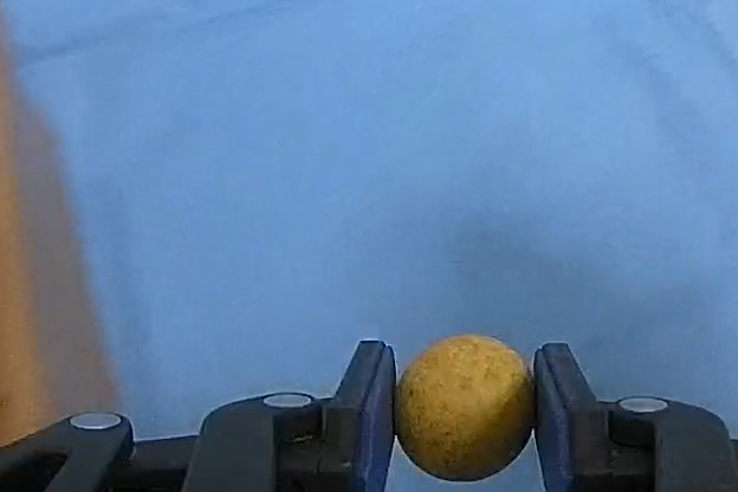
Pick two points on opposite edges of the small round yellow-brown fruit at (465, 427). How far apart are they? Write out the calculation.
Real span ≈ 2.3 cm
Edges: (465, 335), (465, 481)
Span in the image = 481 − 335 = 146 px
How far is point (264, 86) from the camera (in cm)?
39.6
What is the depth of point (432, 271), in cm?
35.3
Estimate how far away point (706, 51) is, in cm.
42.9
